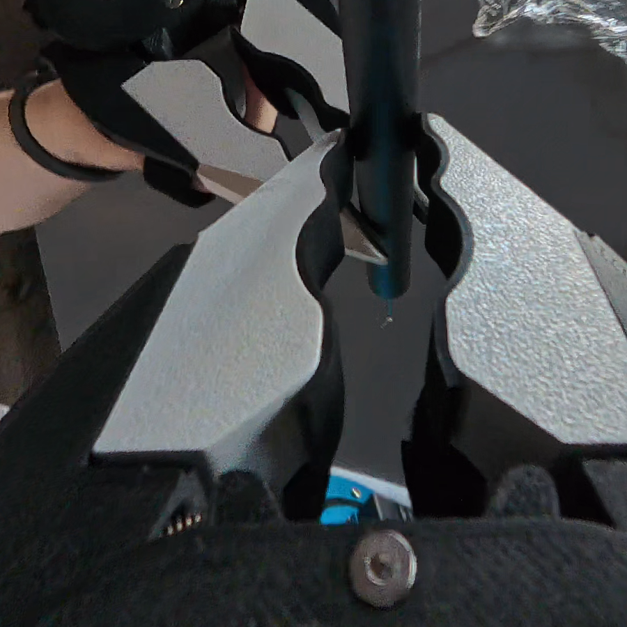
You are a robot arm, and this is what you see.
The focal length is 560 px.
Q: Measure the surface at (21, 341) to the surface at (610, 319), straight line.
A: Roughly 1.987 metres in a straight line.
Q: distance camera the surface at (21, 341)
A: About 1.858 metres.
Q: How far away does the surface at (12, 38) sit from the point where this was shot?
A: I'd say 2.335 metres.
Q: what depth is the surface at (456, 414) at
A: Roughly 0.075 metres.
